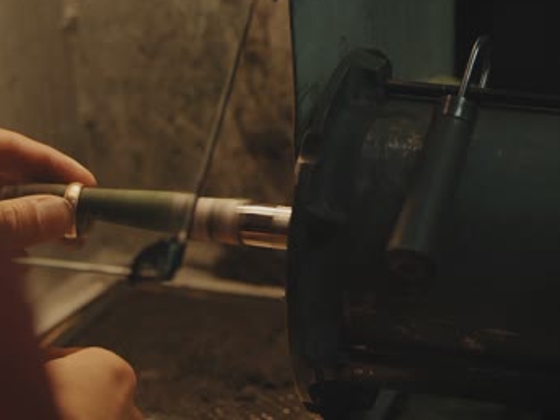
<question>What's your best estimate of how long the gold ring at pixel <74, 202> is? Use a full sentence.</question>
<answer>The longest side of the gold ring at pixel <74, 202> is approximately 0.022 metres.</answer>
